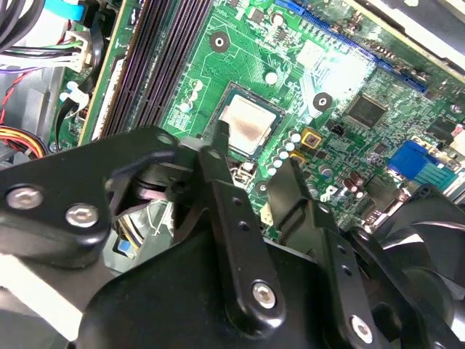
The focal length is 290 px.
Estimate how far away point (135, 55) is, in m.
0.172
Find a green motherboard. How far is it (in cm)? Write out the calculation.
Pixel: (328, 109)
Opposite edges: (196, 42), (386, 161)
Size in pixels = sqrt((386 - 196)^2 + (161 - 42)^2) = 224 px
Real size ≈ 15.3 cm
Depth = focal length * real size / size in pixels = 290 * 15.3 / 224 = 19.8 cm
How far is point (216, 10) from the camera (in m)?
0.164
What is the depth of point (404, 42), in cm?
10.5
